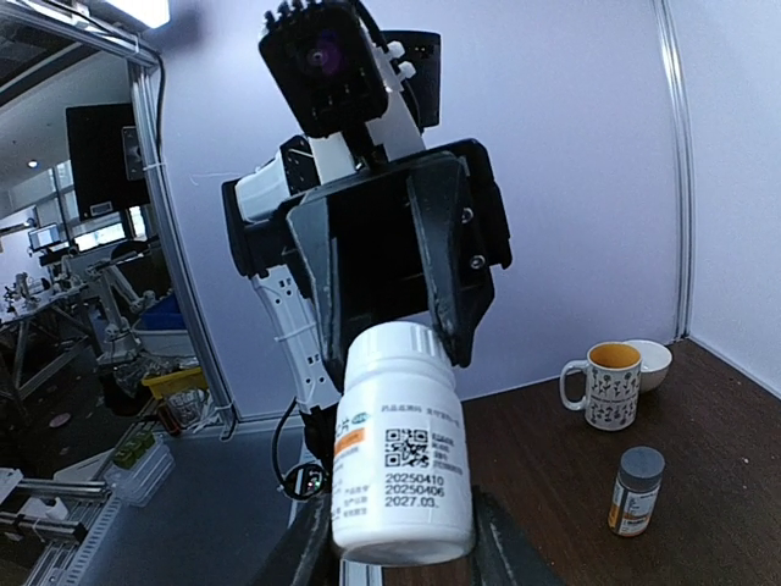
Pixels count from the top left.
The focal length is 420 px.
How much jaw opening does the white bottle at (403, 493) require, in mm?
29mm.
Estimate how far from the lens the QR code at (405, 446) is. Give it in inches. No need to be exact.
3in.
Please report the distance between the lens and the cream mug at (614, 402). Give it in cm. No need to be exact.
55cm.
